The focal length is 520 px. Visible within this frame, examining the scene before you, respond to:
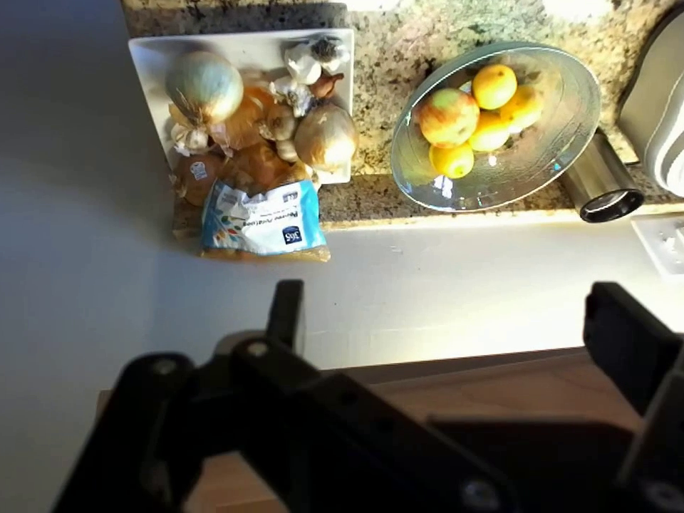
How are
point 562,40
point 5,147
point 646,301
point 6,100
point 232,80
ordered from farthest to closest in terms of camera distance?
1. point 6,100
2. point 5,147
3. point 646,301
4. point 562,40
5. point 232,80

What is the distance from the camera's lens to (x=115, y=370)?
69.6 centimetres

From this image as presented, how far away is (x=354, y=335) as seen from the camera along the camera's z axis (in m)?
0.749

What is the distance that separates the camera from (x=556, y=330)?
0.777 metres

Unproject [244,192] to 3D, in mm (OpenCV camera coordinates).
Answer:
(-136, -90, 732)

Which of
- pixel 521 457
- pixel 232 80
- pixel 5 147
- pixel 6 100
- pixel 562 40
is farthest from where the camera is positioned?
pixel 6 100

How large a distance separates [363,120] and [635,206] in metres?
0.455

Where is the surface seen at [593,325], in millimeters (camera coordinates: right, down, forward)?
(76, 21, 156)

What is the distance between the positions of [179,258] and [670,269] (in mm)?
787

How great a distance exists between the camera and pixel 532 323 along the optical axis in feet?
2.560

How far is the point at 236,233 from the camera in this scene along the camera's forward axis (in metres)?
0.746

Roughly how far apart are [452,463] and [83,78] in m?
1.161

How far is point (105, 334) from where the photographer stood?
0.723 m

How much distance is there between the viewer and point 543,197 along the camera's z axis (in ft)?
2.938

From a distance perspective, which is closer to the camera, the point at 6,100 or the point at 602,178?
the point at 602,178

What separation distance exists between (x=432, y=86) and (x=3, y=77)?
0.843m

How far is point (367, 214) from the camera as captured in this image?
0.849 metres

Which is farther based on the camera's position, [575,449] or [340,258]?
[340,258]

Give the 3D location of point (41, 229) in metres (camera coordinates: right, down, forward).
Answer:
(-0.464, -0.042, 0.816)

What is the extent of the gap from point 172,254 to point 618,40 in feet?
2.388

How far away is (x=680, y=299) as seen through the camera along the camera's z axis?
32.38 inches

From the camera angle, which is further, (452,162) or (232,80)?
(452,162)

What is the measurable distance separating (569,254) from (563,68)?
0.309 meters
